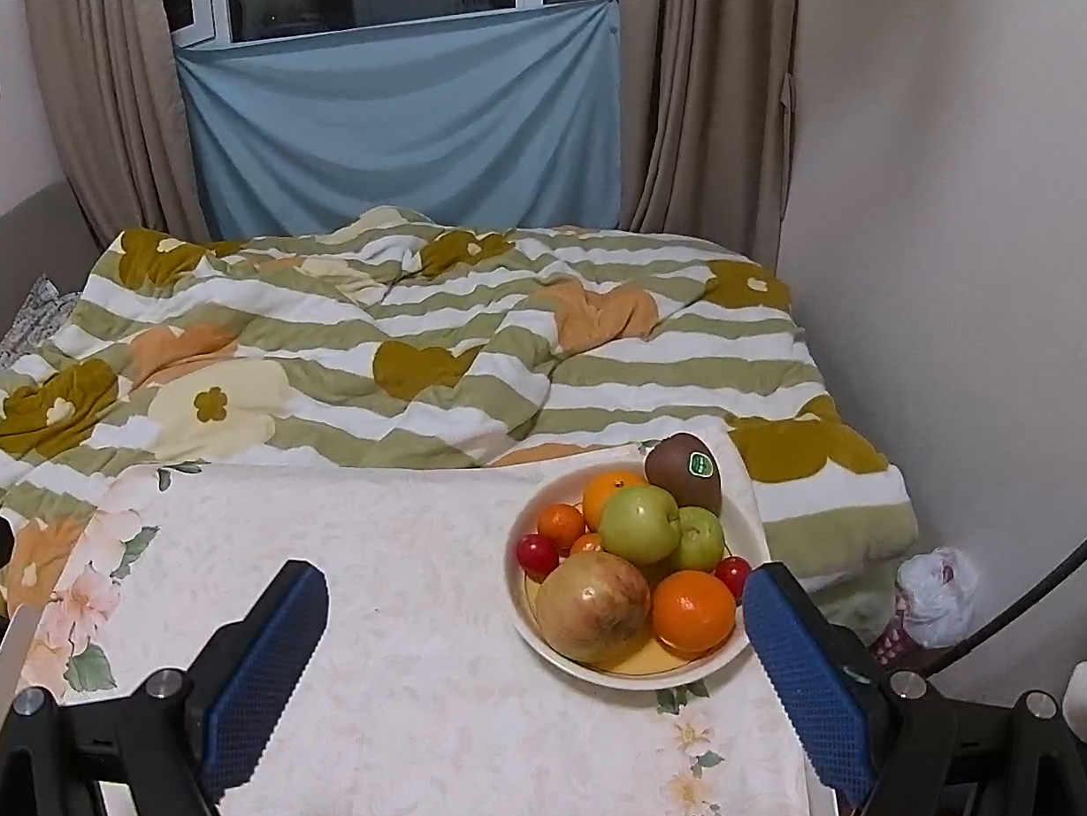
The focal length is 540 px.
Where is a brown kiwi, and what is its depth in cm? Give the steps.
Location: (683, 472)
Edges: (656, 446), (721, 495)
Apparent size = √((721 - 656)² + (495 - 446)²) = 81 px
Real size ≈ 6.3 cm
Distance from the camera = focal length · real size / apparent size = 540 · 6.3 / 81 = 42.0 cm
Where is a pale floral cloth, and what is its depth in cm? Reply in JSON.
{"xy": [441, 596], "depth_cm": 39.1}
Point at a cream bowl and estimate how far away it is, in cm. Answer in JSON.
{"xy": [748, 531], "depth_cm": 38.8}
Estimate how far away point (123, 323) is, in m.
0.96
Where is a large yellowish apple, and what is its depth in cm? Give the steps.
Location: (594, 605)
Edges: (555, 650), (636, 568)
Apparent size = √((636 - 555)² + (650 - 568)²) = 115 px
Real size ≈ 7.1 cm
Distance from the camera = focal length · real size / apparent size = 540 · 7.1 / 115 = 33.3 cm
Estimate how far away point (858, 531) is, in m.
0.54
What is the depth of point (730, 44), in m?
1.05
